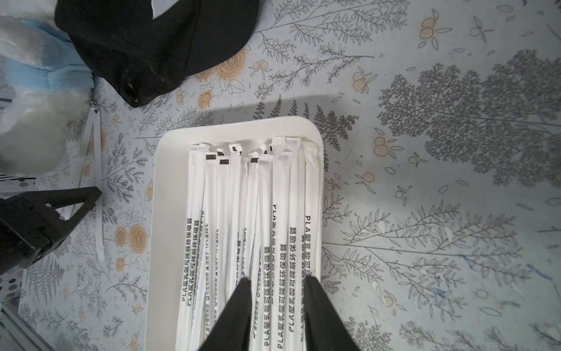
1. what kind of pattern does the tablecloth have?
it has a printed pattern of leafy sprigs and flowers, some of them orange, on a pale background.
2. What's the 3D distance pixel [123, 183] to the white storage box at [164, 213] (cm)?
13.5 cm
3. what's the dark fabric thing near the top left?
a black cap
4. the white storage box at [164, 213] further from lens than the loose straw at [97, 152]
no
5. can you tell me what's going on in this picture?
a white container full of wrapped straws sits on a patterned tablecloth, with a black cap and a fluffy blue and white item nearby and dark gripper parts at the edges of the view.
